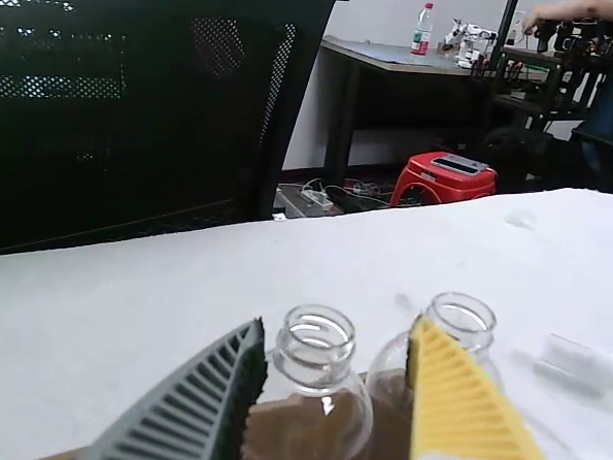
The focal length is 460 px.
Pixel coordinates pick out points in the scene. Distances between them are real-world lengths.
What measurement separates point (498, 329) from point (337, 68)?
1844 millimetres

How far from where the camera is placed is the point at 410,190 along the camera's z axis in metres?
1.57

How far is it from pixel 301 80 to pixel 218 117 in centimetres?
9.7

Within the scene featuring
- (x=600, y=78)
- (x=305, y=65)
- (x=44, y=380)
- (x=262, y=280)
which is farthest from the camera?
(x=600, y=78)

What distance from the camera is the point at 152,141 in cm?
46.4

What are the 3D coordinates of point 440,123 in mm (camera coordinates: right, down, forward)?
(619, -493, 2159)

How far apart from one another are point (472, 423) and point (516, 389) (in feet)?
0.67

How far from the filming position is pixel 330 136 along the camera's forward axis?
2067mm

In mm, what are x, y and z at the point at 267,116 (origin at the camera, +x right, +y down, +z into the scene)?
(-44, -128, 522)

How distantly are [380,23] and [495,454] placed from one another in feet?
7.53

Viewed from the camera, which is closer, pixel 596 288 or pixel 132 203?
pixel 596 288

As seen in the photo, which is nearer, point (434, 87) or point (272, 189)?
point (272, 189)

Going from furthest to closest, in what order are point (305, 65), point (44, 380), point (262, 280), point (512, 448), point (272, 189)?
point (272, 189) → point (305, 65) → point (262, 280) → point (44, 380) → point (512, 448)

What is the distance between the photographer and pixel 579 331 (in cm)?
31.8

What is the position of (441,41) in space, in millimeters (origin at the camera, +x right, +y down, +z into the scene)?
(607, -846, 2108)

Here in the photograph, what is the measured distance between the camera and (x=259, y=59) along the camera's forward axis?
1.481ft

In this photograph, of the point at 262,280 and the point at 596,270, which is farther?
the point at 596,270

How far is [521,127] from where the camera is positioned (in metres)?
1.68

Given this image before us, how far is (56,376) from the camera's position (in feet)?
0.76

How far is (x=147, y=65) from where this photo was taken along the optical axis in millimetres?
400

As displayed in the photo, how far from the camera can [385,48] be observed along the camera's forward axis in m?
1.98

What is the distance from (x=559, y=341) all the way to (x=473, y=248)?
14.0 cm

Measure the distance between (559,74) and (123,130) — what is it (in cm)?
160.3
